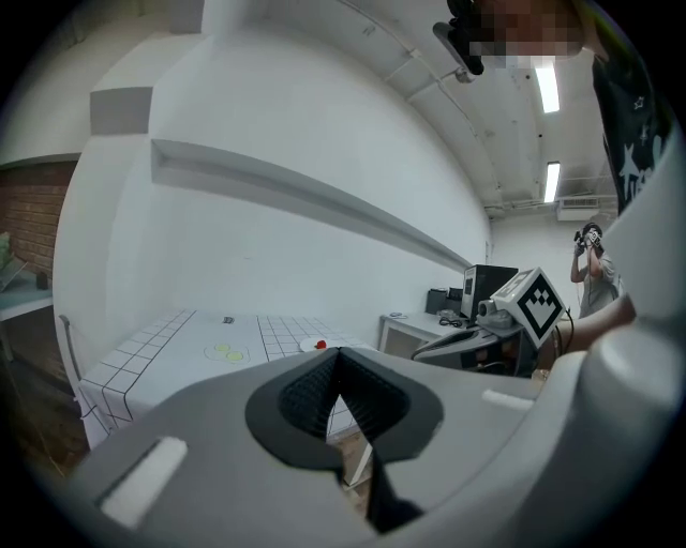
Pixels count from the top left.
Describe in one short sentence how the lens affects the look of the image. The wide fisheye lens bends straight lines and leaves the corners dark.
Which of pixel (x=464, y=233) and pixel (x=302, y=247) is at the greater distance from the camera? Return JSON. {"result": "pixel (x=464, y=233)"}
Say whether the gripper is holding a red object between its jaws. No, nothing red is between them.
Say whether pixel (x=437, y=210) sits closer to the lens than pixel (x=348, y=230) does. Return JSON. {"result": false}
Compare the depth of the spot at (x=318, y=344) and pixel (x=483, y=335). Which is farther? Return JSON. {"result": "spot at (x=318, y=344)"}
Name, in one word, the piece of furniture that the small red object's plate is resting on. Table
